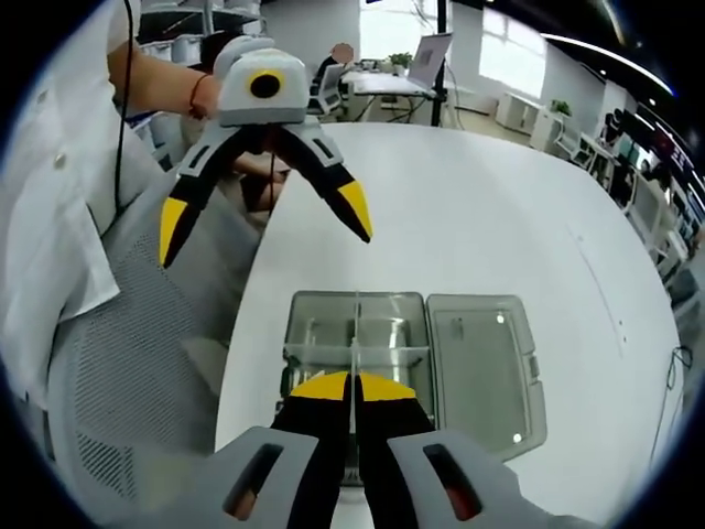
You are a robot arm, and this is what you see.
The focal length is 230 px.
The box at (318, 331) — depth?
22.7 centimetres

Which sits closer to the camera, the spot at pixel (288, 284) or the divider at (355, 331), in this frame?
The divider at (355, 331)

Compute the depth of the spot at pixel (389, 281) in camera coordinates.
26.2 centimetres

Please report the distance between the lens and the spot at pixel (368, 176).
40.1 centimetres

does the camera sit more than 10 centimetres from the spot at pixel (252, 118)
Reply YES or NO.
YES

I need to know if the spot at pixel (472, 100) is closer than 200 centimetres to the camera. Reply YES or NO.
NO

